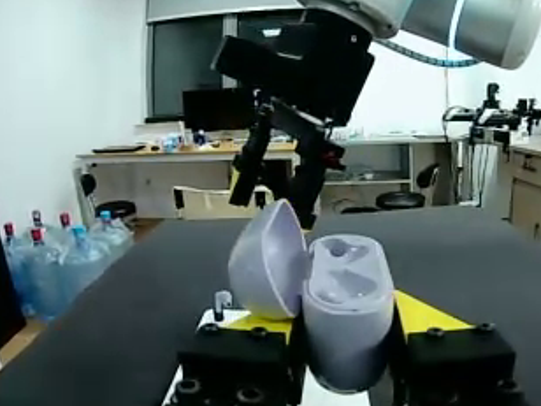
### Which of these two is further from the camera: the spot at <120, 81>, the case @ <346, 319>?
I'd go with the spot at <120, 81>.

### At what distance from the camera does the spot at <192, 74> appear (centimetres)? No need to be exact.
Somewhere near 306 centimetres.

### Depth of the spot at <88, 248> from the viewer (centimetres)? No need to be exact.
It's roughly 164 centimetres from the lens.

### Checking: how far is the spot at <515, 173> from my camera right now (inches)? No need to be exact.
It's roughly 68 inches from the lens.

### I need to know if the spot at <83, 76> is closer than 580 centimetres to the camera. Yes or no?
Yes.

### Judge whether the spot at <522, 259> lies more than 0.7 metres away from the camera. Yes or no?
No.

